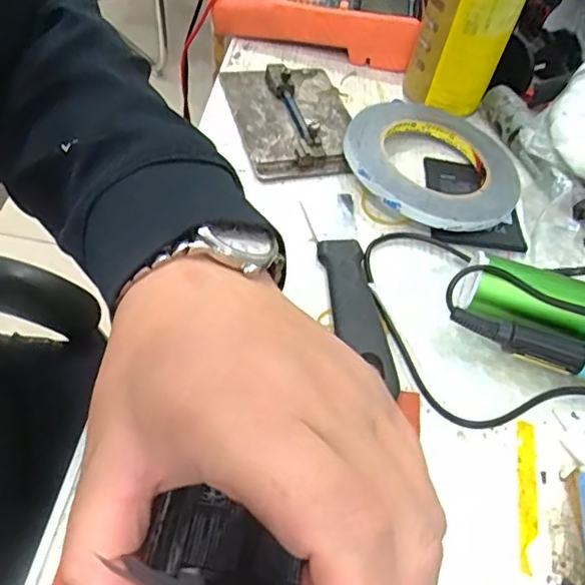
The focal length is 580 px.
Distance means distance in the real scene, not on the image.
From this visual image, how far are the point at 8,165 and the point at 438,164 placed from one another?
284 mm

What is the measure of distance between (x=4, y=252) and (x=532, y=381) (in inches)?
15.73

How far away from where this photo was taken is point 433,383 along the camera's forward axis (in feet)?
1.005

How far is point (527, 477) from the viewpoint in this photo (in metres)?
0.282

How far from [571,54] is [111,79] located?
1.286ft

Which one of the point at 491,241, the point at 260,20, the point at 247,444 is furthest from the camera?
the point at 260,20

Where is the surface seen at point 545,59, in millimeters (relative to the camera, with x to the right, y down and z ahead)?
(207, -191, 472)

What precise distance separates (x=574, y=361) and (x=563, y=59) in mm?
293

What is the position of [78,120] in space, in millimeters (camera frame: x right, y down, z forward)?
(-97, -78, 261)

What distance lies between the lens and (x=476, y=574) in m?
0.250

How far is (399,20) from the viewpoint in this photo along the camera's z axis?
0.455m

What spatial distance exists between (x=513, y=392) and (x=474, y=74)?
0.296 metres

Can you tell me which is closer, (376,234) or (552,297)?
(552,297)

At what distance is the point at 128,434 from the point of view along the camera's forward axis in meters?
0.178

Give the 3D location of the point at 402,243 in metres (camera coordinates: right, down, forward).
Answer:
(0.071, -0.031, 0.371)

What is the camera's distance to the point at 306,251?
367mm

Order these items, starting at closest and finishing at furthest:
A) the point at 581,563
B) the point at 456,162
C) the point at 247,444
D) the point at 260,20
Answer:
the point at 247,444 → the point at 581,563 → the point at 456,162 → the point at 260,20

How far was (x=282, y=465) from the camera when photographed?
0.474 ft

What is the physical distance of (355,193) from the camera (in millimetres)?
395

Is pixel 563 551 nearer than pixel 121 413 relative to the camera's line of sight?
No

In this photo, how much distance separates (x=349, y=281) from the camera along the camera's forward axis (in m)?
0.336

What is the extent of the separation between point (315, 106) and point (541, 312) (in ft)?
0.775

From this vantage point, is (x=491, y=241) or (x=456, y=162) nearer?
(x=491, y=241)
